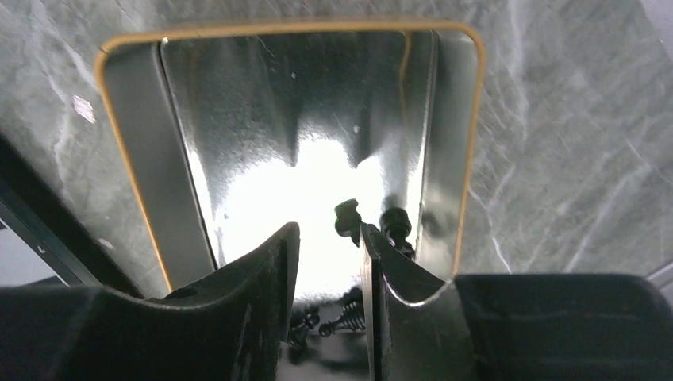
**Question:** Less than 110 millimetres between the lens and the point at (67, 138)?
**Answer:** No.

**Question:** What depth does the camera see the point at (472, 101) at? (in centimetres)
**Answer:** Around 14.6 centimetres.

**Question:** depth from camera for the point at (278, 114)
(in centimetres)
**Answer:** Around 15.6 centimetres.

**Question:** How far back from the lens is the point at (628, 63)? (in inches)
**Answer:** Around 6.2 inches.

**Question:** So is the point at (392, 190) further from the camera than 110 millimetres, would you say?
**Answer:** Yes.

